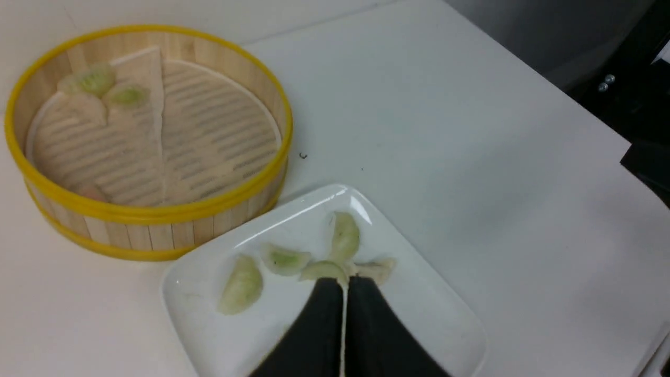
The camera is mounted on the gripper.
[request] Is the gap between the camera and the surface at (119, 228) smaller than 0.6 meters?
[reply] Yep
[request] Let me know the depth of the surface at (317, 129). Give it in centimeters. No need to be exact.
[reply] Roughly 59 centimeters
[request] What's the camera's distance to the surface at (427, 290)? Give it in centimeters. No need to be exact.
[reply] Roughly 47 centimeters
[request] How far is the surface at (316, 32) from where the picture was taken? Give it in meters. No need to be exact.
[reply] Roughly 0.73 meters
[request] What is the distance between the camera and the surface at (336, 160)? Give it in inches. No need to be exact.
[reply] Roughly 22 inches
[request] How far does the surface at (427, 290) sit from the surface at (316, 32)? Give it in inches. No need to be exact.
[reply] Roughly 17 inches
